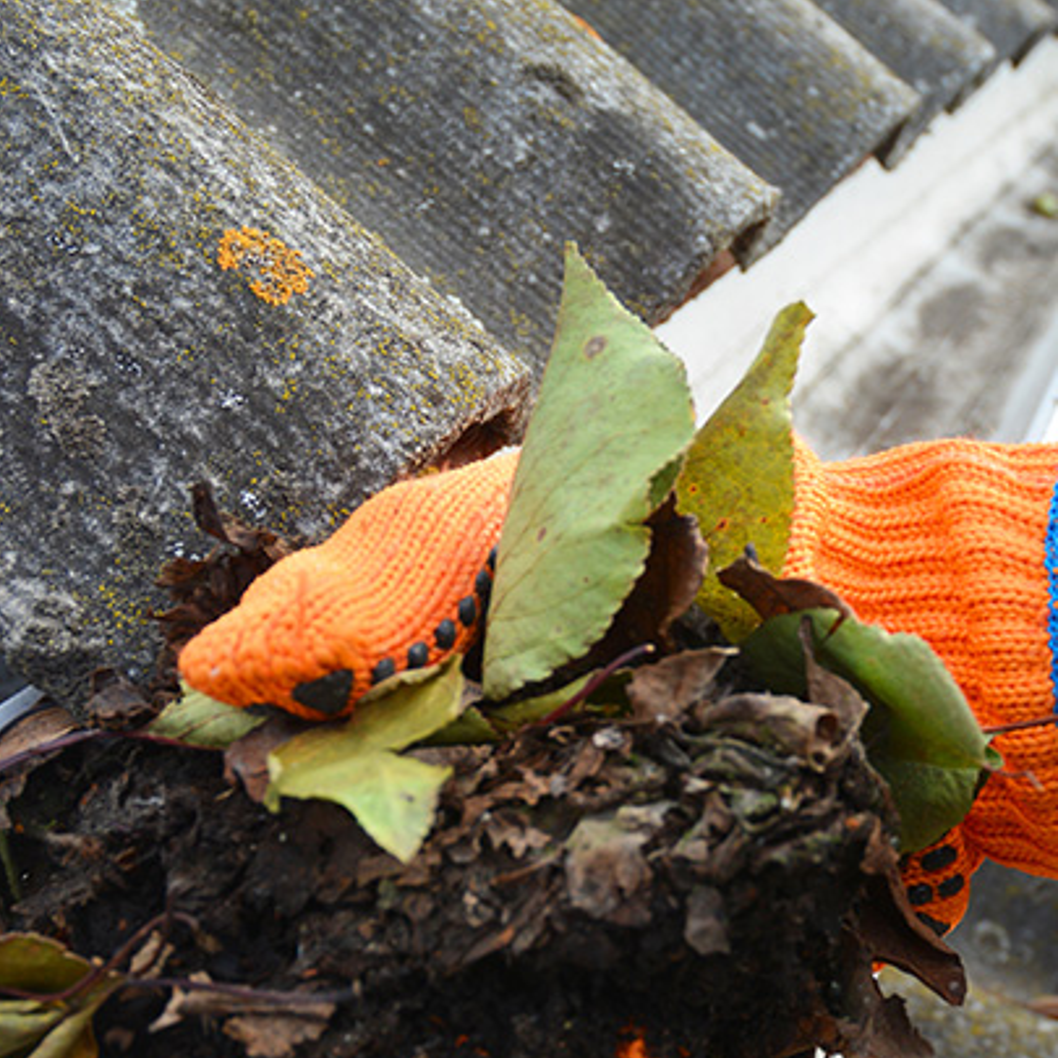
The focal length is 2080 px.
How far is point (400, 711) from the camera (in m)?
0.370
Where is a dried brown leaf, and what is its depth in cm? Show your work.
Location: (902, 926)
Endpoints: (871, 818), (952, 1004)
Apparent size = √((952 − 871)² + (1004 − 818)²) = 203 px
Actual size ≈ 3.9 cm
Distance = focal length × actual size ÷ apparent size = 2080 × 3.9 ÷ 203 = 40.0 cm
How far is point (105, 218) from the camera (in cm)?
44.6
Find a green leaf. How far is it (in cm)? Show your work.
Location: (583, 484)
Endpoints: (505, 698), (625, 312)
Apparent size = √((625 − 505)² + (698 − 312)²) = 404 px
Actual size ≈ 7.2 cm
Distance = focal length × actual size ÷ apparent size = 2080 × 7.2 ÷ 404 = 37.1 cm
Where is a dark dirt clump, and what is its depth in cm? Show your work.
Location: (474, 949)
Endpoints: (11, 926), (889, 886)
Apparent size = √((889 − 11)² + (926 − 886)²) = 879 px
Actual size ≈ 15.2 cm
Distance = focal length × actual size ÷ apparent size = 2080 × 15.2 ÷ 879 = 36.0 cm
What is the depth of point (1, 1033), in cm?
36.6
